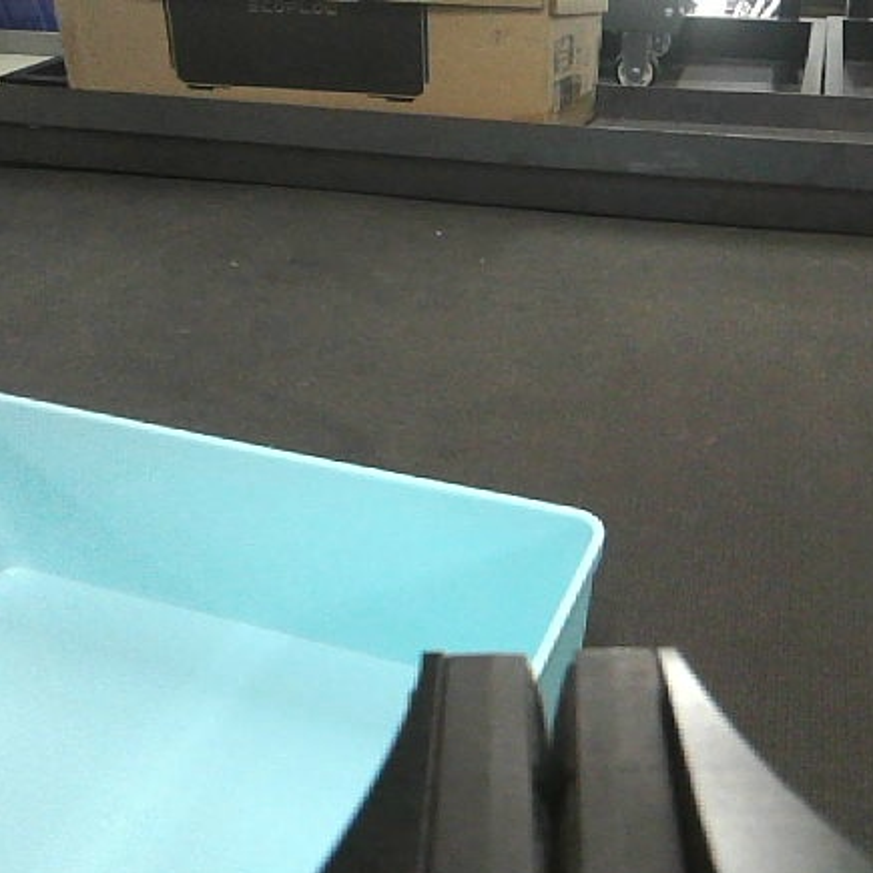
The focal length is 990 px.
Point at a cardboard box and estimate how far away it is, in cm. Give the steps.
Pixel: (470, 59)
Opposite edges: (69, 61), (597, 61)
Size in the image = 597 - 69 = 528 px
Actual size: about 53.5 cm
Depth = focal length * actual size / size in the image = 990 * 53.5 / 528 = 100.3 cm
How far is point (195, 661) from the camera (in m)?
0.458
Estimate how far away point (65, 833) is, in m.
0.385
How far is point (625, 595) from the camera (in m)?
0.500
